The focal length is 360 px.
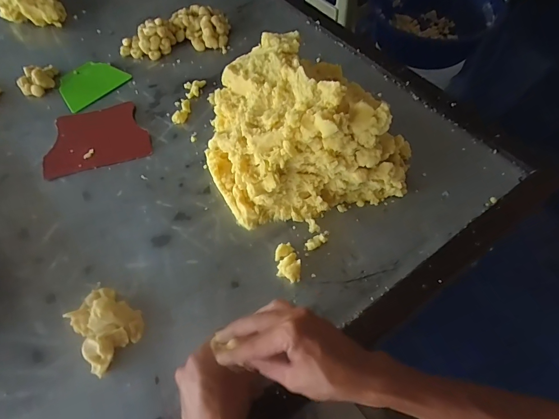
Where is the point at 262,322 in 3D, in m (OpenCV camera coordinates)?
(-0.017, 0.112, 0.351)

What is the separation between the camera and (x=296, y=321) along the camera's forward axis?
0.32 m

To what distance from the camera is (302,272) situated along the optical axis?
47.6 centimetres

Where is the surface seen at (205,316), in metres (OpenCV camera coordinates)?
(-0.092, 0.135, 0.446)

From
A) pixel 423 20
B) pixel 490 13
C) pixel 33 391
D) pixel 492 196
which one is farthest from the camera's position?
pixel 423 20

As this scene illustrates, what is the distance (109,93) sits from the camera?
665 mm

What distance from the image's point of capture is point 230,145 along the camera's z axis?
48.5 cm

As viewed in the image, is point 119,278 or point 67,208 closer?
point 119,278

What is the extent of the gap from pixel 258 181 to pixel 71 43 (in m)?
0.60

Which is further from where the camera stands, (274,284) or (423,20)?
(423,20)

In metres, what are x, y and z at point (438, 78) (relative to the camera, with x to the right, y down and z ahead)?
(0.588, -0.486, 1.318)

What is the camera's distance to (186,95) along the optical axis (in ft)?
2.15

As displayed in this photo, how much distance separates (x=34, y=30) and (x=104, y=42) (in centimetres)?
18.2

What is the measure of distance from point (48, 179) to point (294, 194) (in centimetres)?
39.7

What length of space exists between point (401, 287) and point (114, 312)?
1.175 feet

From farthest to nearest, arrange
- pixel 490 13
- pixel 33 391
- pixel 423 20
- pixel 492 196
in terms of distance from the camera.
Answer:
1. pixel 423 20
2. pixel 490 13
3. pixel 492 196
4. pixel 33 391

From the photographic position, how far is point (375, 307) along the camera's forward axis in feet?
1.45

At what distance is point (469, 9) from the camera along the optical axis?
1193 millimetres

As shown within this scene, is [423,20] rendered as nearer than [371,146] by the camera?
No

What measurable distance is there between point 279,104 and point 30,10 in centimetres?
66.8

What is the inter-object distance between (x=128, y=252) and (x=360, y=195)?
342mm

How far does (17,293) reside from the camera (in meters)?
0.48

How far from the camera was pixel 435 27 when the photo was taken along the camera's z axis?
1270mm
